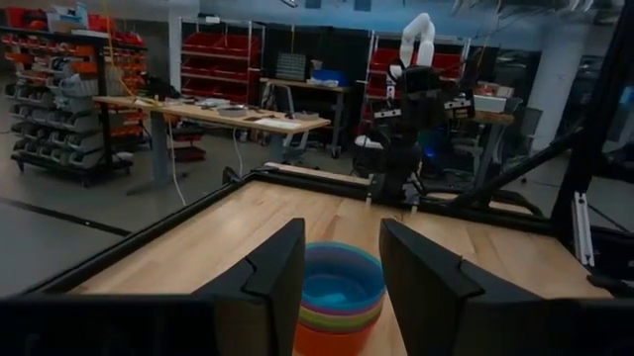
**Measured only along the gripper's pointing direction, how far away from the fingertips is the blue bowl at x=340, y=285? Report lengths in m. Digits only.**
0.229

